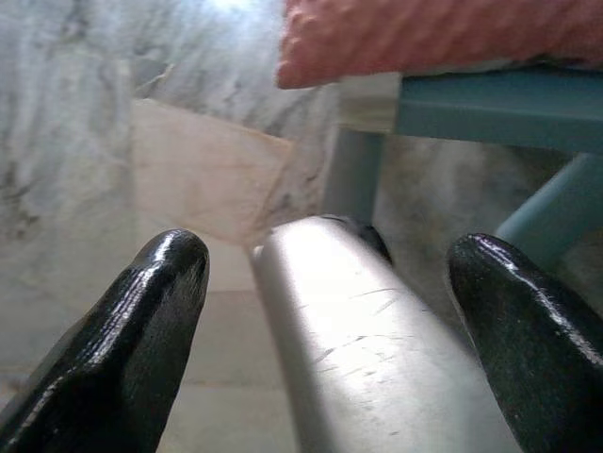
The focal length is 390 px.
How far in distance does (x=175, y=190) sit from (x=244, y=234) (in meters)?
0.153

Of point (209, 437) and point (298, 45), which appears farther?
point (209, 437)

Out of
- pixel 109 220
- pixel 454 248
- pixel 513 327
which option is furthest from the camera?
pixel 109 220

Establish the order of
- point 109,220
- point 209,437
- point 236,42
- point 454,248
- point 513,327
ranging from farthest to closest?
point 236,42
point 109,220
point 209,437
point 454,248
point 513,327

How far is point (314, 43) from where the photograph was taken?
288 mm

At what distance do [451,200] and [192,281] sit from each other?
582mm

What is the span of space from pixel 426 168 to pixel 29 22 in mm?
963

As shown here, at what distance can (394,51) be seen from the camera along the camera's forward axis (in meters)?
0.277

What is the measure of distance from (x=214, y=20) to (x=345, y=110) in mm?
677

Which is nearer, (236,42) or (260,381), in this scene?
(260,381)

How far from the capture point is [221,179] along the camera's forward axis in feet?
2.176

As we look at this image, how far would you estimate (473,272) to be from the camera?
0.295 feet

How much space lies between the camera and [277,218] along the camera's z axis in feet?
2.049

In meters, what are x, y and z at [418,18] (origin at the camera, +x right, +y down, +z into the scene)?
(0.079, -0.144, 0.265)

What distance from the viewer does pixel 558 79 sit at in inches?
11.98

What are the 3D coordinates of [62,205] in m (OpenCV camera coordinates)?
(-0.420, -0.037, 0.664)

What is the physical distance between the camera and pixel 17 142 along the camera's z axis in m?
0.739

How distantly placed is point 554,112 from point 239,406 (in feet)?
1.565

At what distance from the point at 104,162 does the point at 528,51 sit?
67.5cm

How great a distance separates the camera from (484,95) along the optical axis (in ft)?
1.005

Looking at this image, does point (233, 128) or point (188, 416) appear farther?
point (233, 128)

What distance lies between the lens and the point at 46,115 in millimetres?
768

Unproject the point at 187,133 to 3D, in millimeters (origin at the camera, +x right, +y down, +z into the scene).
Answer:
(-216, -172, 711)
